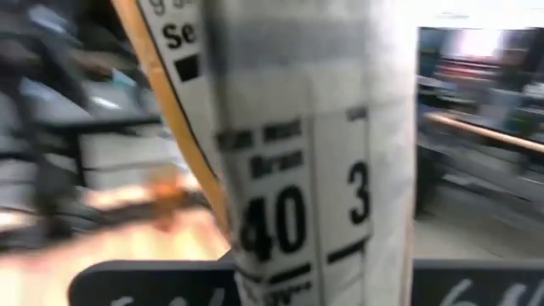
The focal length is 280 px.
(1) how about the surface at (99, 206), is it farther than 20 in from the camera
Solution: Yes.
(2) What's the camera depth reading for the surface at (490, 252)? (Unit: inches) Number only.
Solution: 77.6
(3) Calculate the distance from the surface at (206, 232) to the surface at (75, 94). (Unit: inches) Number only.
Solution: 20.4
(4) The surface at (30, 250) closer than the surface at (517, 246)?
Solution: Yes.
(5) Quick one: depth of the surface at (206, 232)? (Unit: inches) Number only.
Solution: 29.1
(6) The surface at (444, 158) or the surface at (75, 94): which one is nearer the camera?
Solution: surface at (75, 94)
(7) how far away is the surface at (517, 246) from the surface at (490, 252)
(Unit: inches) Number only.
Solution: 10.9
